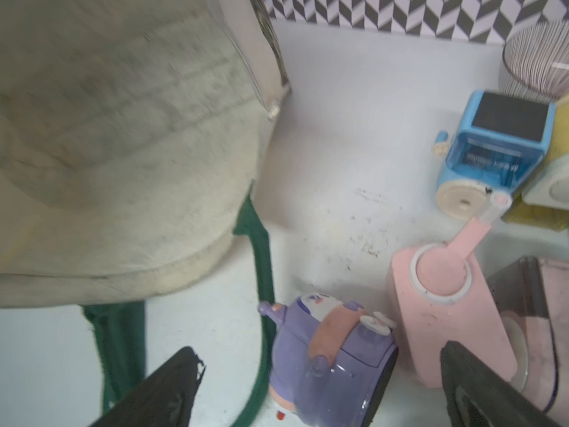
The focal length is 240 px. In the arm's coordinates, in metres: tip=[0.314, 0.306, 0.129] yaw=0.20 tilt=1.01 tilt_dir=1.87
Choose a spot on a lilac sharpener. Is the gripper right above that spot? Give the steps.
Lilac sharpener: at (331, 354)
Where the gripper would land: (313, 358)
Error right in the picture: about 0.010 m
Error up in the picture: about 0.002 m
Picture right, in the arm's axes = (cos(yaw), sin(yaw)) = (cos(0.20), sin(0.20)) = (0.980, 0.199)
Picture up, in the arm's axes = (-sin(yaw), cos(yaw)) = (-0.199, 0.980)
Move = error right * picture right + error up * picture up = 0.010 * (0.980, 0.199) + 0.002 * (-0.199, 0.980) = (0.009, 0.004) m
Target = tip + move = (0.314, 0.306) + (0.009, 0.004) = (0.323, 0.310) m
Length of the move = sqrt(0.009^2 + 0.004^2) = 0.010 m
Lined up (within 0.02 m)? 0.010 < 0.02, so yes
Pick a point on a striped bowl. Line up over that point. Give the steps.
Striped bowl: at (561, 59)
Where the gripper would land: (313, 358)
Error right in the picture: about 0.273 m
Error up in the picture: about 0.264 m
Picture right, in the arm's axes = (cos(yaw), sin(yaw)) = (cos(0.20), sin(0.20)) = (0.980, 0.199)
Picture up, in the arm's axes = (-sin(yaw), cos(yaw)) = (-0.199, 0.980)
Move = error right * picture right + error up * picture up = 0.273 * (0.980, 0.199) + 0.264 * (-0.199, 0.980) = (0.215, 0.313) m
Target = tip + move = (0.314, 0.306) + (0.215, 0.313) = (0.529, 0.619) m
Length of the move = sqrt(0.215^2 + 0.313^2) = 0.380 m
Already lined up (within 0.02 m)? 0.380 >= 0.02, so no
